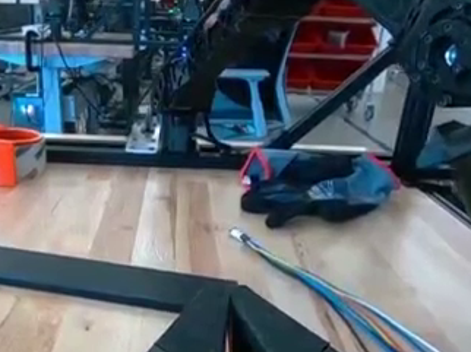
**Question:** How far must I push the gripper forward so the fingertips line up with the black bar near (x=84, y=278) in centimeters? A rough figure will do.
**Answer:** 29 cm

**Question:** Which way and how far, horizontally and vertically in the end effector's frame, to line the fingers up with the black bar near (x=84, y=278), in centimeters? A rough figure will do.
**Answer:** left: 10 cm; down: 14 cm

